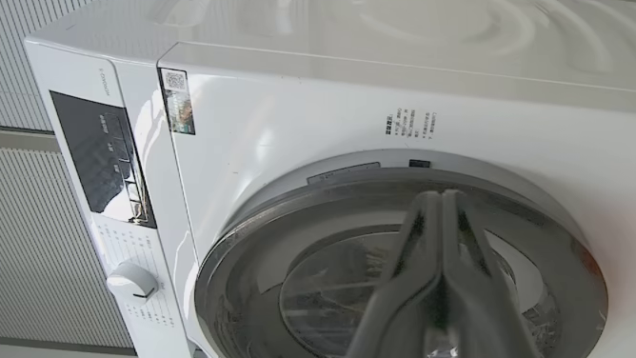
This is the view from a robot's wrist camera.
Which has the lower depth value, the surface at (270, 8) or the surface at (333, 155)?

The surface at (333, 155).

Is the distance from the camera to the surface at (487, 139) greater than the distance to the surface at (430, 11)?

Nope.

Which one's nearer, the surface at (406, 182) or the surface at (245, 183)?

The surface at (406, 182).

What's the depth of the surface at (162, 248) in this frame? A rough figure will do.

0.57 m.

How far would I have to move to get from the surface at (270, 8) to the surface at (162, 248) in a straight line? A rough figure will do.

0.30 m.

